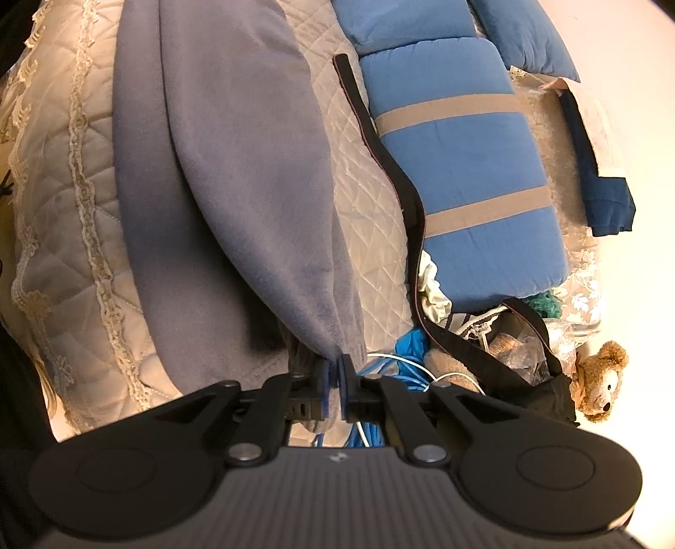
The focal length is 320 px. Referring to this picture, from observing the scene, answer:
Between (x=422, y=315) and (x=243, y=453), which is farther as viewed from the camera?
(x=422, y=315)

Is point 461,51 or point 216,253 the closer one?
point 216,253

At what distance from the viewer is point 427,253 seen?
1.916ft

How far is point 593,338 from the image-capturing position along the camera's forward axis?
662 millimetres

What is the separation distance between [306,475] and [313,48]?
0.573 meters

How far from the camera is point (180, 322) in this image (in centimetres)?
19.0

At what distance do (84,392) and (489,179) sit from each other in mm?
657

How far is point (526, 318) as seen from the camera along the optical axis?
0.522 meters

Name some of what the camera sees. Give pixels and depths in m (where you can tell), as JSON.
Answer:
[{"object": "navy garment", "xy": [609, 207]}, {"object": "grey-lavender fleece garment", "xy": [236, 177]}, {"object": "teddy bear", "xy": [600, 385]}, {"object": "black bag strap", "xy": [395, 177], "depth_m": 0.536}]

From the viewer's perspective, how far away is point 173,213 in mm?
178

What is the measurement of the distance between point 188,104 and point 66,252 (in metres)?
0.126

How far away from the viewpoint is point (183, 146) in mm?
167

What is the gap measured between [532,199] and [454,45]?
36.8 centimetres

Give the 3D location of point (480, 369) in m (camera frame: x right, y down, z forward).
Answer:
(0.246, 0.162, 0.486)

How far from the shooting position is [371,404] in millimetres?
92

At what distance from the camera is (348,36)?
0.552 m

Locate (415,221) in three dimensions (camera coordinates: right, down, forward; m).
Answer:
(0.140, -0.097, 0.554)

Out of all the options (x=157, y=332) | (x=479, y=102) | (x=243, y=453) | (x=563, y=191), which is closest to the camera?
(x=243, y=453)
